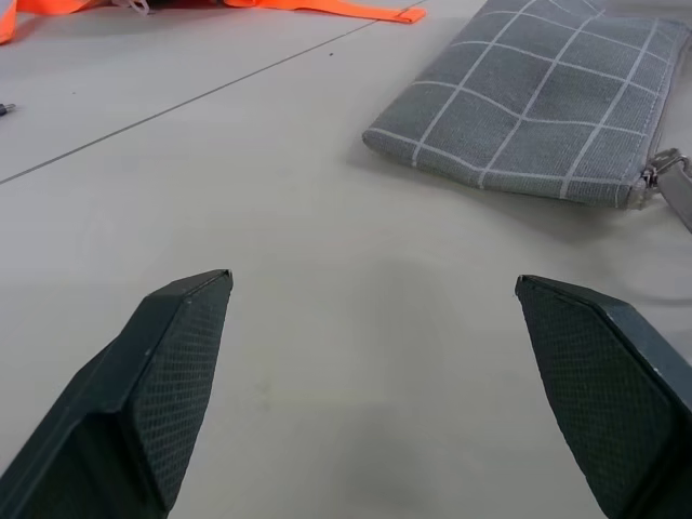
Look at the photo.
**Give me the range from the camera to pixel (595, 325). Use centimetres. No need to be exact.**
About 7 centimetres from the camera.

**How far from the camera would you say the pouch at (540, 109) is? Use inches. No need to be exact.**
Around 8 inches.

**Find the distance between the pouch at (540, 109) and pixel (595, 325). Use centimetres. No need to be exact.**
Just about 18 centimetres.

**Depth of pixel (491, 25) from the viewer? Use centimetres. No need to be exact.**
The depth is 26 centimetres.

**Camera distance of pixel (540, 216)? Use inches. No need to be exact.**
Roughly 7 inches from the viewpoint.

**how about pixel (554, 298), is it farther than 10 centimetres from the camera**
No.

